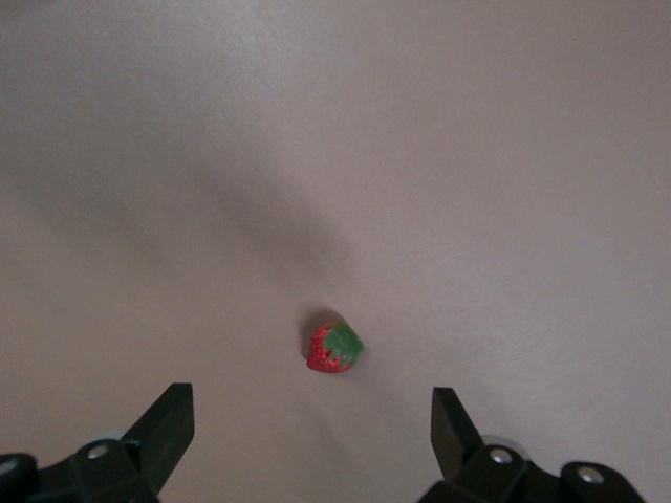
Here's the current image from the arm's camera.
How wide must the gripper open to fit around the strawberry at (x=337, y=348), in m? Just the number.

0.035

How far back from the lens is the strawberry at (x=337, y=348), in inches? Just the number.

10.0

